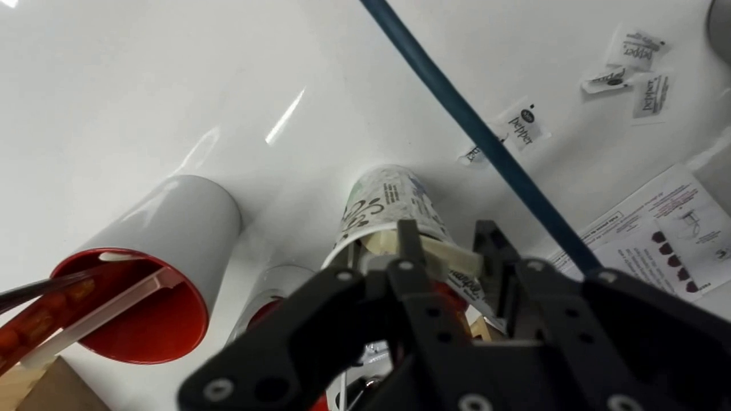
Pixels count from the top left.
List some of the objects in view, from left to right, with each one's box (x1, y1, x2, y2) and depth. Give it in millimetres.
clear plastic utensil: [21, 268, 182, 368]; 292 mm
white and red cup: [51, 175, 242, 364]; 268 mm
white paper cup: [323, 165, 452, 268]; 263 mm
brown cardboard box: [470, 316, 506, 341]; 393 mm
printed instruction paper: [550, 164, 731, 301]; 338 mm
printed instruction paper: [595, 220, 702, 301]; 359 mm

